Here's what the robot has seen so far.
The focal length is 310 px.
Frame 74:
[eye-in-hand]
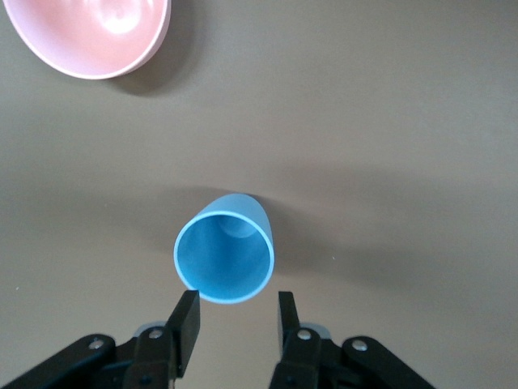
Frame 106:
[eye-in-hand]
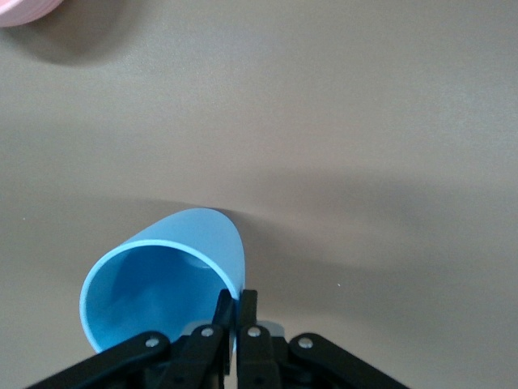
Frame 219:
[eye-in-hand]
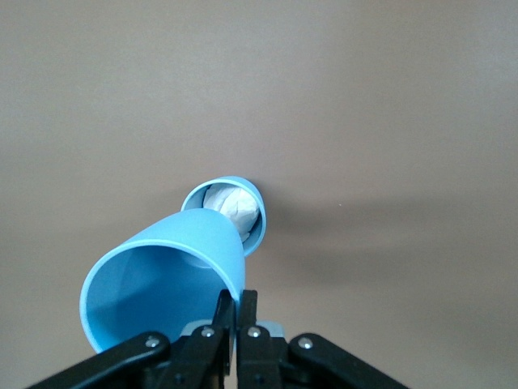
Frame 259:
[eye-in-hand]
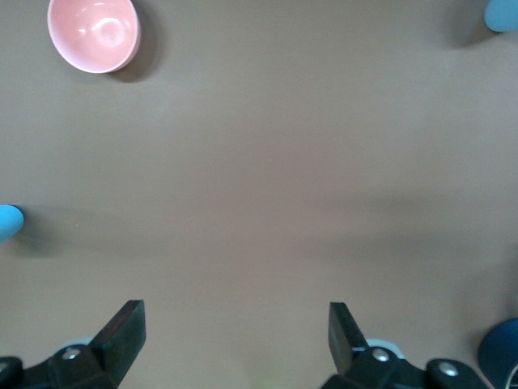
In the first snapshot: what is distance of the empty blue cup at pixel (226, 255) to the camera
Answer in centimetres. 31.8 cm.
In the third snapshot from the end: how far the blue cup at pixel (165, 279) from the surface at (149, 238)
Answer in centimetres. 8.2 cm.
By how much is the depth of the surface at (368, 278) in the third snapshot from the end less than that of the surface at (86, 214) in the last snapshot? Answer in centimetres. 33.6 cm.
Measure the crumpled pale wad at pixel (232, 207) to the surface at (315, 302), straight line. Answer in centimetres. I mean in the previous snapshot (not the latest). 17.6 cm.
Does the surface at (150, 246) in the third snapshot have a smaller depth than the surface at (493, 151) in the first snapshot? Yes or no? Yes.
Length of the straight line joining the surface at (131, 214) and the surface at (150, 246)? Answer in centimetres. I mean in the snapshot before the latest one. 21.4 cm.
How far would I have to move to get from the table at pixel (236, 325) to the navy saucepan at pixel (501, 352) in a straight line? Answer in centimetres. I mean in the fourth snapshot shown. 48.7 cm.
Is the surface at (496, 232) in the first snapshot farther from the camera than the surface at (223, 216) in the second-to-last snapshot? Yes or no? Yes.
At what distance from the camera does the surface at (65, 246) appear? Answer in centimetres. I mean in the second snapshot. 25.8 cm.
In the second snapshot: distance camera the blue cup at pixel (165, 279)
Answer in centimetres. 21.3 cm.
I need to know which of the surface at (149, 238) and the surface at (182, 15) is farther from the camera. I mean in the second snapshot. The surface at (182, 15).
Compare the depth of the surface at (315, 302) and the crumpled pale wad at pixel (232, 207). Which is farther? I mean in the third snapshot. The surface at (315, 302).
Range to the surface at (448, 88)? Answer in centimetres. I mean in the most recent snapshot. 51.0 cm.
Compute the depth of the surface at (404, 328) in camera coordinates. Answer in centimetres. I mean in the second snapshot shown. 26.0 cm.
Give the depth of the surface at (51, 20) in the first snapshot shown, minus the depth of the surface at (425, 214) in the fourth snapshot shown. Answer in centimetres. -28.0 cm.
